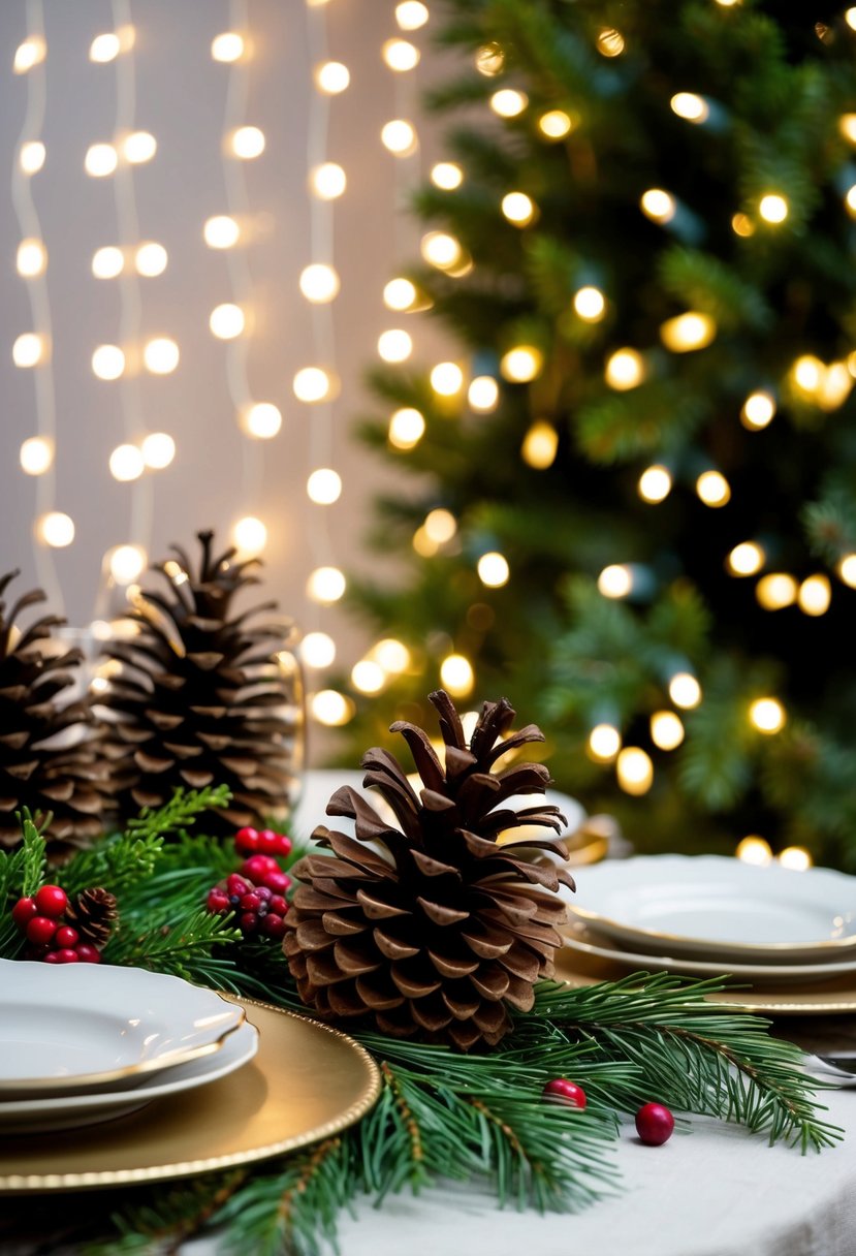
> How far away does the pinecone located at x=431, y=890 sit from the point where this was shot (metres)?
0.783 m
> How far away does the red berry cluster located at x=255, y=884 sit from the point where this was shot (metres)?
0.869 m
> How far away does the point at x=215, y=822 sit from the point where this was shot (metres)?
1.015 m
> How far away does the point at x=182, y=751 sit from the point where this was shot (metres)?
0.995 m
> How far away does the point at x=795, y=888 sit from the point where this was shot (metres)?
0.986 m
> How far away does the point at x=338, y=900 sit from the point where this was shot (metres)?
0.781 m
